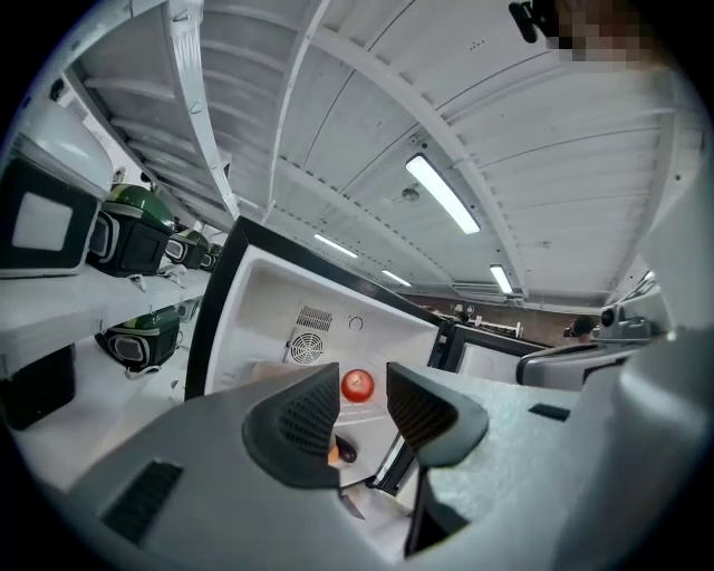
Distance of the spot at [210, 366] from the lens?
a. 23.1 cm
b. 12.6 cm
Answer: b
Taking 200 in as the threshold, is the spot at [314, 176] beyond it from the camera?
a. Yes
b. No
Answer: b
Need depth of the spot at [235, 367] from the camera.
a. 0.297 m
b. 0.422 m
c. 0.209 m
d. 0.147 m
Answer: a
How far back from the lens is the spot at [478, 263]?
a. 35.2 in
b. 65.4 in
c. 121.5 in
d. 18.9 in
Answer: c
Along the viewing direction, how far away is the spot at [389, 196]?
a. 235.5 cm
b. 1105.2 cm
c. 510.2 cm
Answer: a
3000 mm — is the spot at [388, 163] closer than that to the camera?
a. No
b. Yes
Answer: b
